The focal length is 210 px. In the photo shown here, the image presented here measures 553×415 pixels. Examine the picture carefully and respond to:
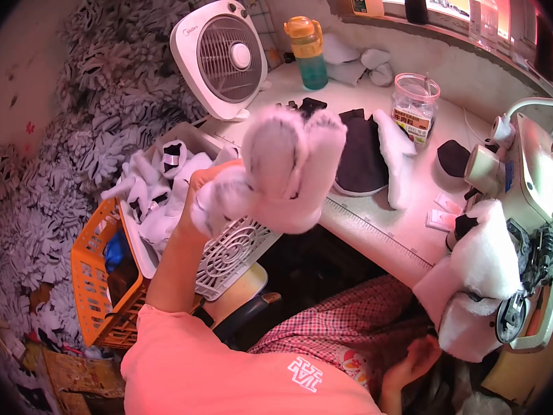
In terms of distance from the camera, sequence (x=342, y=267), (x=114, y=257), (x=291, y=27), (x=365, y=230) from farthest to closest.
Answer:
1. (x=342, y=267)
2. (x=114, y=257)
3. (x=291, y=27)
4. (x=365, y=230)

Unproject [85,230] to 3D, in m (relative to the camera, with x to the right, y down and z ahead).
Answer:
(-0.772, 0.100, 0.595)

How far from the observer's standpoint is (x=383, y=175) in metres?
0.34

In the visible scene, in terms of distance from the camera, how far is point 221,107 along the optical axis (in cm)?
52.6

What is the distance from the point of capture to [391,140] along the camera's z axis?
0.32 m

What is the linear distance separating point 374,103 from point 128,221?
732mm

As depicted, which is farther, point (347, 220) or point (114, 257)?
point (114, 257)

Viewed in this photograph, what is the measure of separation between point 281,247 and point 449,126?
97.3 cm

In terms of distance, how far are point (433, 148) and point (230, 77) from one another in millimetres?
548

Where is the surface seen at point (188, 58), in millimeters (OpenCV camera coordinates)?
(-204, -343, 371)

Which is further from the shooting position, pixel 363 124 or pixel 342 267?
pixel 342 267

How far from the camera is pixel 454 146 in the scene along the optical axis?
0.32m

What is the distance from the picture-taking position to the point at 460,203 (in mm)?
293

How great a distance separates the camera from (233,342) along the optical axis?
2.973ft

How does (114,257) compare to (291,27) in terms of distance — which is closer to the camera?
(291,27)

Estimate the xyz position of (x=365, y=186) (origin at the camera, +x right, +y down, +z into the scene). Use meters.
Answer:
(0.152, -0.035, 0.340)

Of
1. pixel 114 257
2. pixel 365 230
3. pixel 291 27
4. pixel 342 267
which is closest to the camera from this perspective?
pixel 365 230

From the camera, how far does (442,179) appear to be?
1.092 ft

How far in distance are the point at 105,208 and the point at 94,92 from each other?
0.83m

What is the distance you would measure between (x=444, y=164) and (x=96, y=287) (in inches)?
44.15

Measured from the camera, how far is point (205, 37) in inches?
14.90

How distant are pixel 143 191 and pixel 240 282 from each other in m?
0.39

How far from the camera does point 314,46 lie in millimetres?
441
